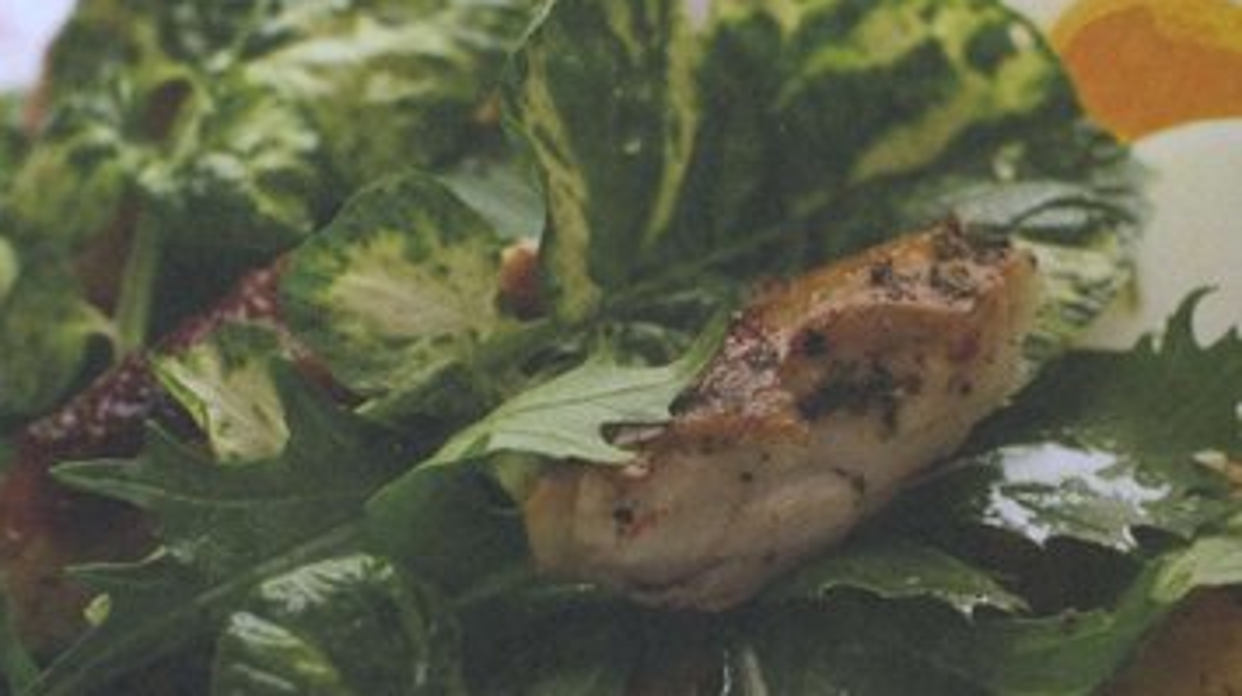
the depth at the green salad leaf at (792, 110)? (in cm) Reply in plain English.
From the lens, the green salad leaf at (792, 110) is about 47.6 centimeters away.

